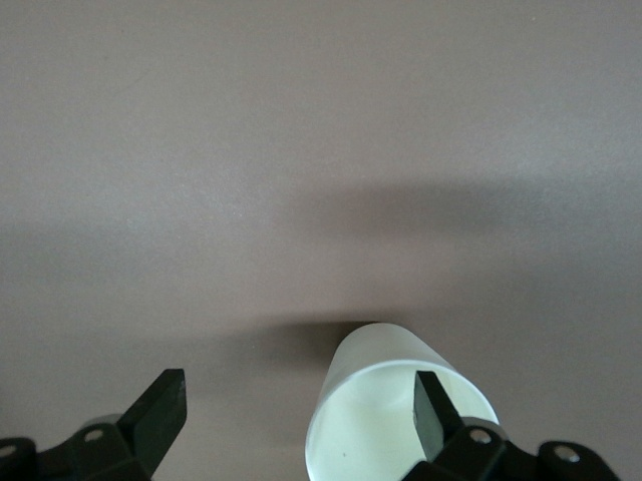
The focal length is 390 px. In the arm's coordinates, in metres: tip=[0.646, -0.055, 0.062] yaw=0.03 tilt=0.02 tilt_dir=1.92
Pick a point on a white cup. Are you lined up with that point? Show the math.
White cup: pixel (362, 433)
Going straight down, the gripper lands at: (307, 341)
Offset right in the image ≈ 0.030 m
Offset up in the image ≈ -0.043 m
Image right, in the arm's axes = (cos(yaw), sin(yaw)) = (cos(0.03), sin(0.03)) = (1.000, 0.030)
Image up, in the arm's axes = (-sin(yaw), cos(yaw)) = (-0.030, 1.000)
Move = offset right · image right + offset up · image up = 0.030 · (1.000, 0.030) + (-0.043) · (-0.030, 1.000) = (0.031, -0.042) m
Target = tip + move = (0.646, -0.055) + (0.031, -0.042) = (0.677, -0.097) m
Length of the move = √(0.031² + (-0.042)²) = 0.052 m
Lined up (within 0.02 m)? 0.052 ≥ 0.02, so no
